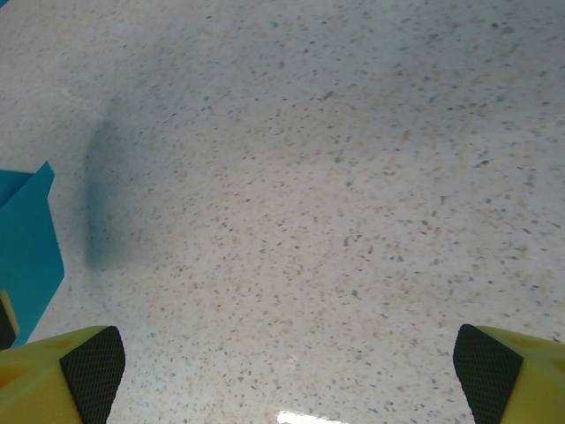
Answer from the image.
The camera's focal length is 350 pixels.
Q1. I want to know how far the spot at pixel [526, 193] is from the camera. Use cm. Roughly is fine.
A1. 17 centimeters.

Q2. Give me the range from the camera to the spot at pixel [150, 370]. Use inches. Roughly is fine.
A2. 12 inches.

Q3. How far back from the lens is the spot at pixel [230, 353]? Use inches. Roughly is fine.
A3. 10 inches.

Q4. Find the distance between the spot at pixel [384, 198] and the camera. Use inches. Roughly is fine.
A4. 8 inches.

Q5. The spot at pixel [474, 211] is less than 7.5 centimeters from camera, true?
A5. No.

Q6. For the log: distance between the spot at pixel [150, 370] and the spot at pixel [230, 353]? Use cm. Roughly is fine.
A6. 9 centimeters.

